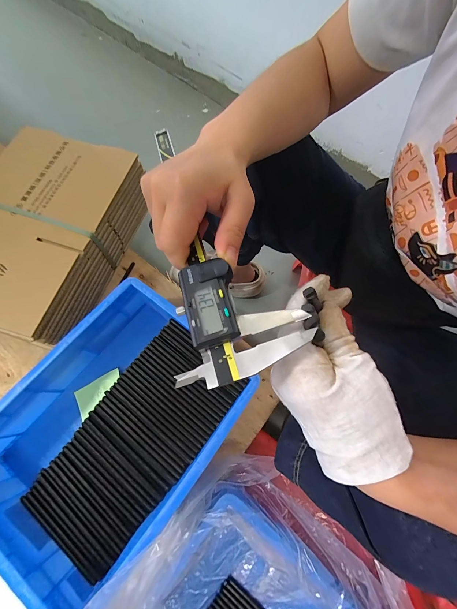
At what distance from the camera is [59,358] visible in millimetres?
429

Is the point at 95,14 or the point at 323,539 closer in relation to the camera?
the point at 323,539

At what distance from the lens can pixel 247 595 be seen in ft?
1.41

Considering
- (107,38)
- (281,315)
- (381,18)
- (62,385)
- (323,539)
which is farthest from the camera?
(107,38)

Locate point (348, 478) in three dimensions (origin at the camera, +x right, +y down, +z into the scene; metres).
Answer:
(0.072, 0.104, 0.151)

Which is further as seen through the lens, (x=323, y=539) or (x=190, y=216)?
(x=323, y=539)

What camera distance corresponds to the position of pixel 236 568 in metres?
0.44

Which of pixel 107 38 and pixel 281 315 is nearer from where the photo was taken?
pixel 281 315

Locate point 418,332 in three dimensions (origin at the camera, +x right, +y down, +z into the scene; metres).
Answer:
(0.264, 0.039, 0.350)

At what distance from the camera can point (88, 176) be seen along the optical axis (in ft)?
1.74

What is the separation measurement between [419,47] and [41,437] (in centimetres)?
73.5

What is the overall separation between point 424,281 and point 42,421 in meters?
0.65

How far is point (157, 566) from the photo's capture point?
1.088ft

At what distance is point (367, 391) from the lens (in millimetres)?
141

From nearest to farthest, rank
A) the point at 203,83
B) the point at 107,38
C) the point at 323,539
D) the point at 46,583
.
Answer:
the point at 46,583, the point at 323,539, the point at 203,83, the point at 107,38

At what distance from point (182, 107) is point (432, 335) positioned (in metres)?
1.18

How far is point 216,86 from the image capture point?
95.9cm

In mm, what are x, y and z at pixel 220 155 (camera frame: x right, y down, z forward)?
(-6, -110, 185)

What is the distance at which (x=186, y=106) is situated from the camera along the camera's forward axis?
1.02m

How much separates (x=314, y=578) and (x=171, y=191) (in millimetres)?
516

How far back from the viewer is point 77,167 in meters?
0.53

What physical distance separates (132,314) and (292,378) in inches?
18.00

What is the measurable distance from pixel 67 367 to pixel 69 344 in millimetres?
64
